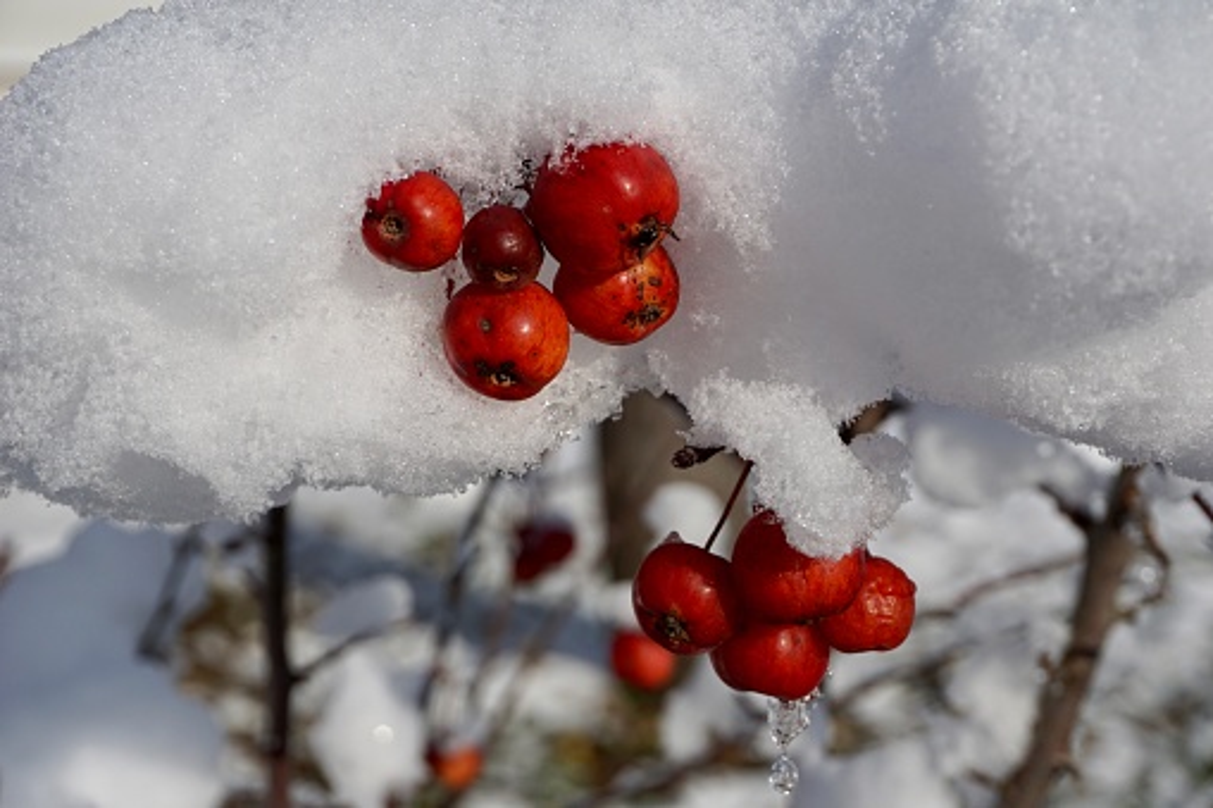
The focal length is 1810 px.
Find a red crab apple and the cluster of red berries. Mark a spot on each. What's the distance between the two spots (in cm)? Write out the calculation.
Red crab apple: at (604, 206), depth ≈ 18.1 cm
Cluster of red berries: at (511, 253), depth ≈ 18.5 cm
Difference across the image ≈ 1.0 cm
Depth difference = 18.5 - 18.1 = 0.4 cm
Total distance = sqrt(difference across the image^2 + depth difference^2) = sqrt(1.0^2 + 0.4^2) = 1.1 cm
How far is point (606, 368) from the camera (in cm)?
20.8
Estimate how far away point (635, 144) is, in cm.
18.7
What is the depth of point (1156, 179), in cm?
16.2
